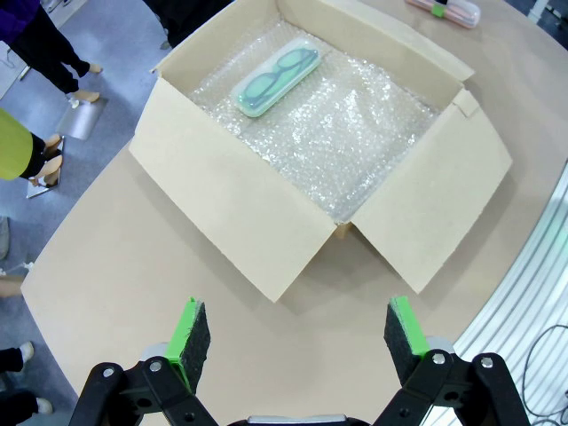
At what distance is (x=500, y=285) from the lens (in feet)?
1.247

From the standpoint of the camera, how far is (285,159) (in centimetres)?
45.9

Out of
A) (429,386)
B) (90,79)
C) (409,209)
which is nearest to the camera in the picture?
(429,386)

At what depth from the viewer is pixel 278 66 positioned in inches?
18.63

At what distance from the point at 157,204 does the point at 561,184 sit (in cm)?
67.2

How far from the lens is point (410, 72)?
1.382 ft

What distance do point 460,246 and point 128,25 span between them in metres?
2.525

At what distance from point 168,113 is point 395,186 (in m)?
0.318

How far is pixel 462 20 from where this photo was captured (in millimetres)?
470

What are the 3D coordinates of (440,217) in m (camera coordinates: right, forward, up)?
(0.186, 0.351, 0.000)

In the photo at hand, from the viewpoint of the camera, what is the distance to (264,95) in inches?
18.28

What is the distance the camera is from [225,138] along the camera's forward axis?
1.244 ft

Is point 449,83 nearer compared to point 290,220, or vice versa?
point 290,220

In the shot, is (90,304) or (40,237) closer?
(90,304)

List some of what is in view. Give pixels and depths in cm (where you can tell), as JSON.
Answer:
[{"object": "box", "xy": [232, 214], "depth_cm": 38.9}, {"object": "green case", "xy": [277, 82], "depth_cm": 46.3}, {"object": "pink case", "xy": [444, 11]}]

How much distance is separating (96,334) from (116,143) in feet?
4.825

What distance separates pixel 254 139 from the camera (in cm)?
47.3

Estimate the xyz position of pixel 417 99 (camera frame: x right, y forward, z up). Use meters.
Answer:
(0.208, 0.447, 0.183)
